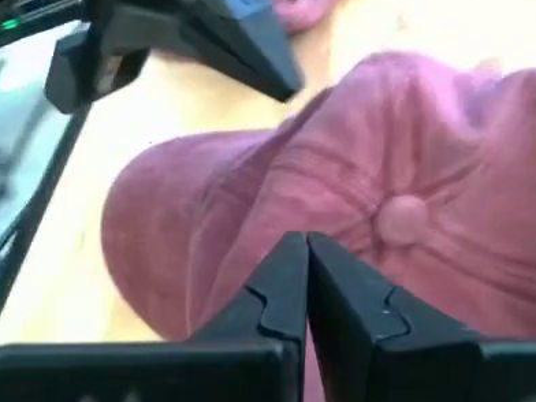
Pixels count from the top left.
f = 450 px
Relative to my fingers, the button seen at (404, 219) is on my right.
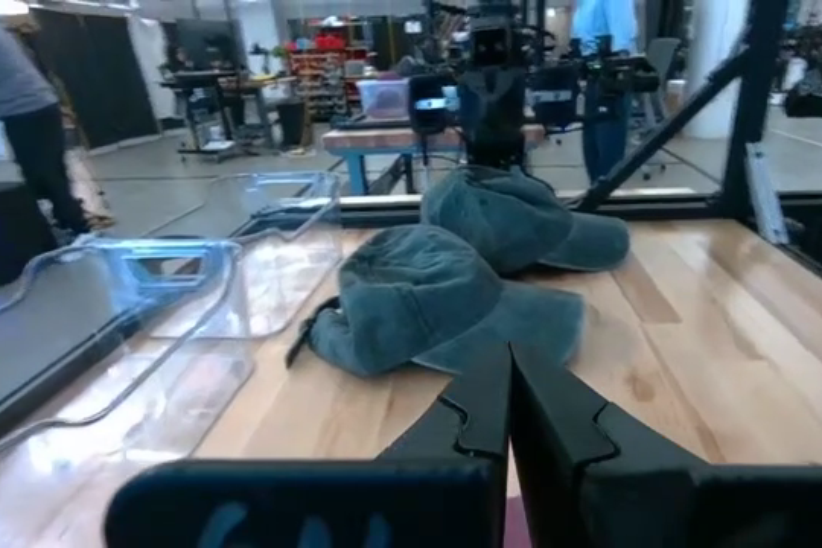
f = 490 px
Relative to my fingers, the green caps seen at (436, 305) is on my left.
